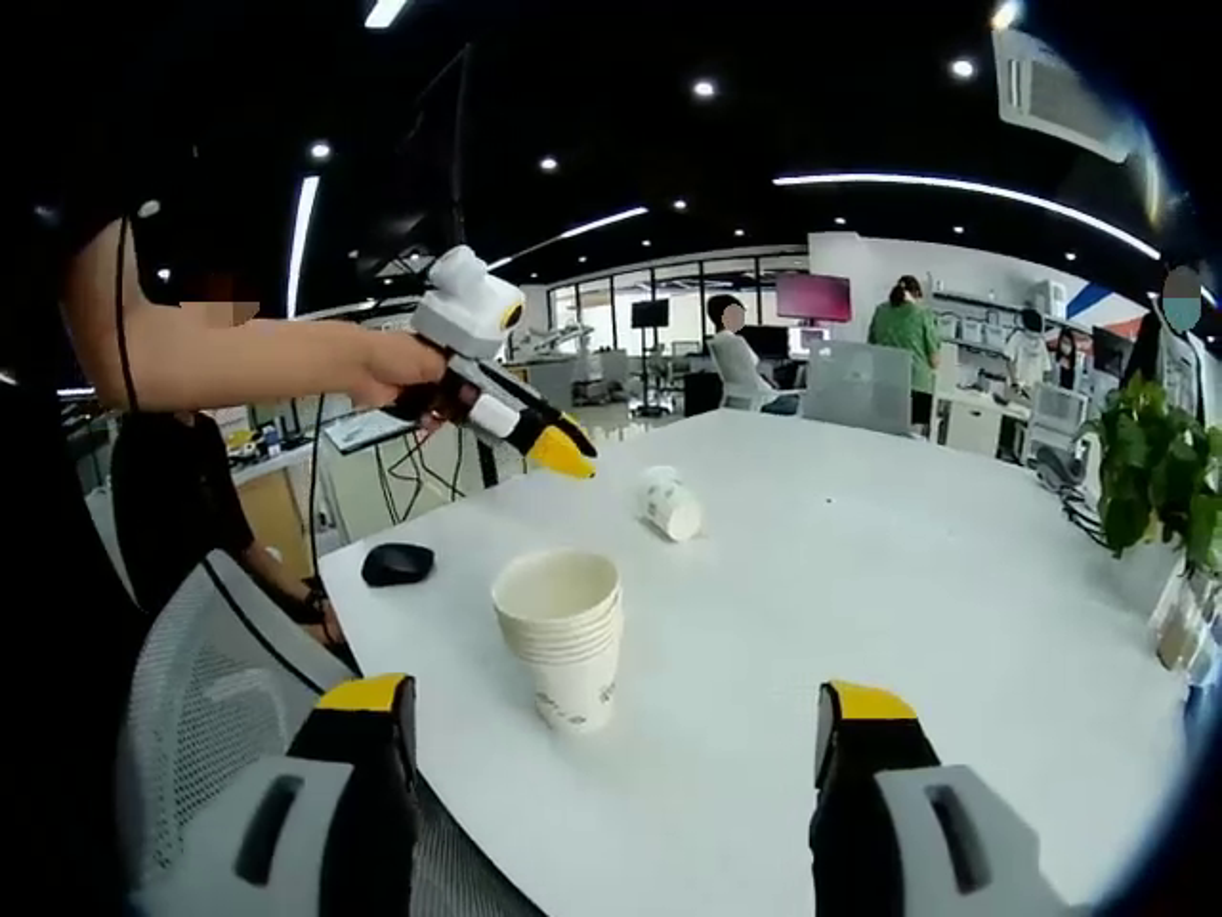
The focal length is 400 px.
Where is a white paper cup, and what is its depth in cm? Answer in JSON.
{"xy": [669, 505], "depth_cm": 46.9}
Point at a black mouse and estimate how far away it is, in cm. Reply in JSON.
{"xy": [392, 564], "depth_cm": 42.1}
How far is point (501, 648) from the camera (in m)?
0.320
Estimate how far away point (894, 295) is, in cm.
176.9
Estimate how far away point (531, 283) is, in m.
5.301
